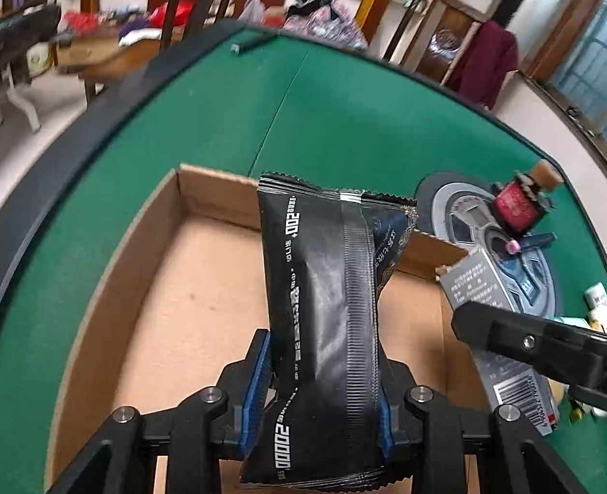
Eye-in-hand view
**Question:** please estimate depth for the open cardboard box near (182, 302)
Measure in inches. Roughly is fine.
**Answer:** approximately 6 in

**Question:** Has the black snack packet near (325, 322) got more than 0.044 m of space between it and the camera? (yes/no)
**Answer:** yes

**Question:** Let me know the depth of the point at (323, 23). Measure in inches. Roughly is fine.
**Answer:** approximately 51 in

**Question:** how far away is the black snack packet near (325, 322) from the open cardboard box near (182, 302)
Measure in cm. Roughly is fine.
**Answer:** approximately 10 cm

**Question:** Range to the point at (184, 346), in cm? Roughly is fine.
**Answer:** approximately 13 cm

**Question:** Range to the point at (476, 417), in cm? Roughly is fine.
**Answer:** approximately 6 cm

